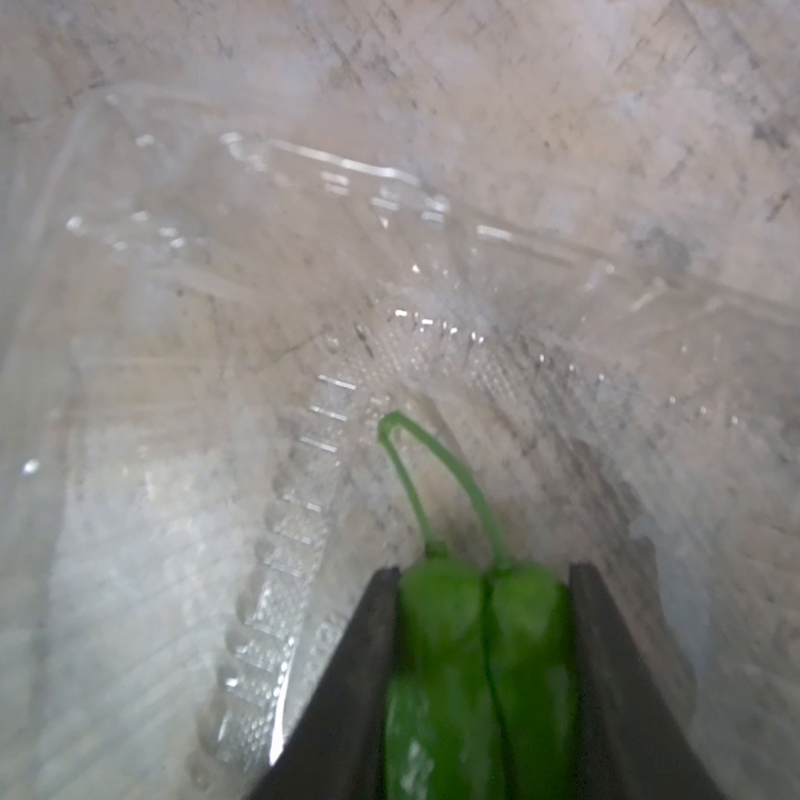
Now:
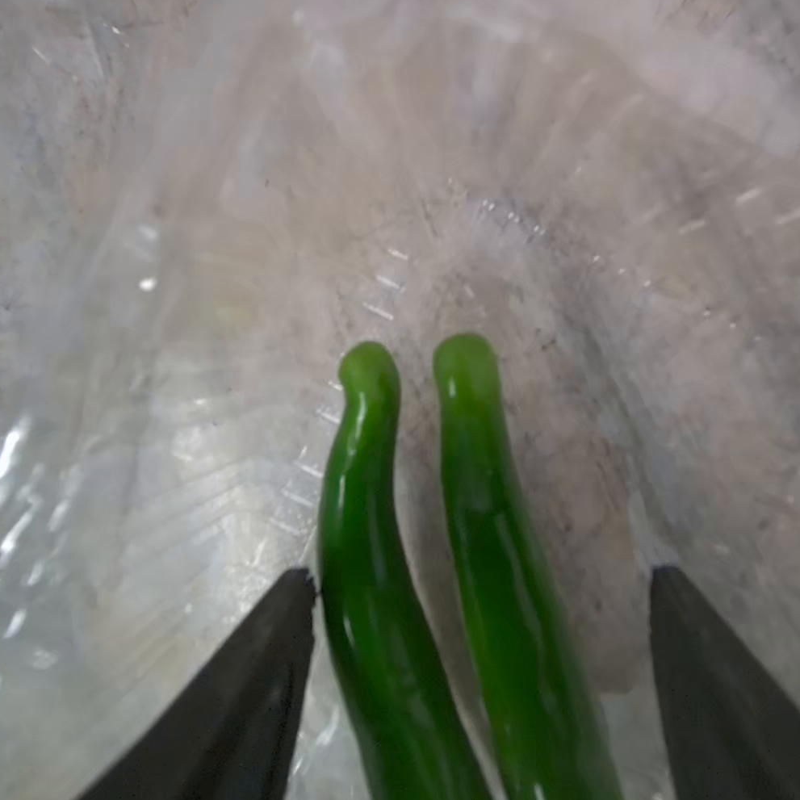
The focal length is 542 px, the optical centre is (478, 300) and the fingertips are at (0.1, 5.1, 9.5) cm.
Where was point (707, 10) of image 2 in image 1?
[664, 51]
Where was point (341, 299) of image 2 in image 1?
[280, 420]
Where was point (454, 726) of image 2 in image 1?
out of view
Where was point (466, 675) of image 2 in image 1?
out of view
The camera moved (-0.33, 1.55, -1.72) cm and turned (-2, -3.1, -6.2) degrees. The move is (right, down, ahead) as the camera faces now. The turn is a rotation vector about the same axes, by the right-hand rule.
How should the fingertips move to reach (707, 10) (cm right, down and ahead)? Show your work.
Match in image 1: (664, 51)
Lens distortion: small, but non-square pixels can throw off triangulation
Depth by eye ~ 12.7 cm
Right of the camera ~ 5.4 cm
Down from the camera ~ -6.3 cm
Offset = (right, down, depth) - fingertips = (5.4, -6.3, 12.7) - (0.1, 5.1, 9.5) = (5.3, -11.4, 3.2) cm
Between the fingers? no
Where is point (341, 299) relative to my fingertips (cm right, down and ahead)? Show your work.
Match in image 1: (280, 420)
Lens distortion: small, but non-square pixels can throw off triangulation
Depth by eye ~ 13.0 cm
Right of the camera = (x - centre x) * depth / focal length = (341 - 478) * 13.0 / 542 = -3.3 cm
Down from the camera = (y - centre y) * depth / focal length = (299 - 300) * 13.0 / 542 = 0.0 cm
Offset = (right, down, depth) - fingertips = (-3.3, 0.0, 13.0) - (0.1, 5.1, 9.5) = (-3.4, -5.1, 3.5) cm
Between the fingers? no
